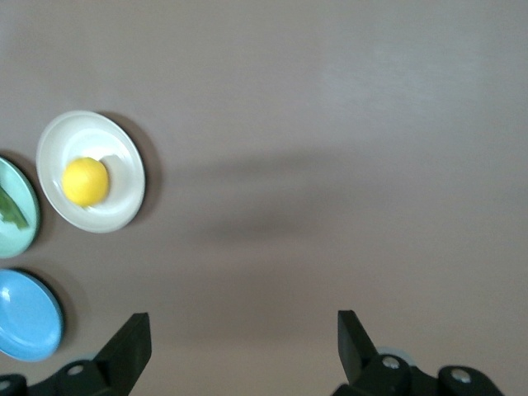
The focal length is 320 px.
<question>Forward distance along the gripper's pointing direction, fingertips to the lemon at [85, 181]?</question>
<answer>About 331 millimetres</answer>
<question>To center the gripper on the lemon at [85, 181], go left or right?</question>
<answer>Left</answer>
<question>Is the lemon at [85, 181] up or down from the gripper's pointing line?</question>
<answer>Up</answer>
